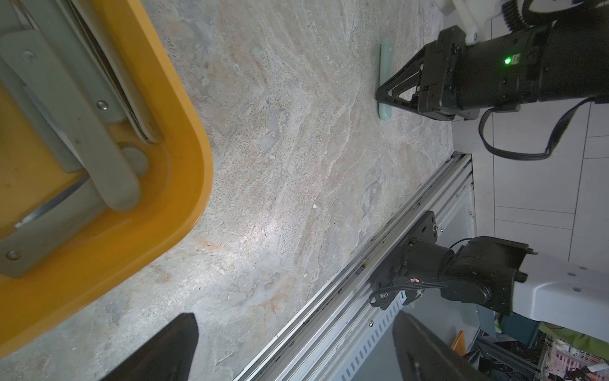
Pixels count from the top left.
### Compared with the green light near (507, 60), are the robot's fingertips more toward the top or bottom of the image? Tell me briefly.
The robot's fingertips are nearer the bottom of the image than the green light near (507, 60).

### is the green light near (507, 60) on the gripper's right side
Yep.

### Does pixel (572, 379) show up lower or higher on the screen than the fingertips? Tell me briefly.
In the picture, pixel (572, 379) appears lower than the fingertips.

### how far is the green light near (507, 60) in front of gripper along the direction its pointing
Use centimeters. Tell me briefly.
About 16.7 cm, forward only.

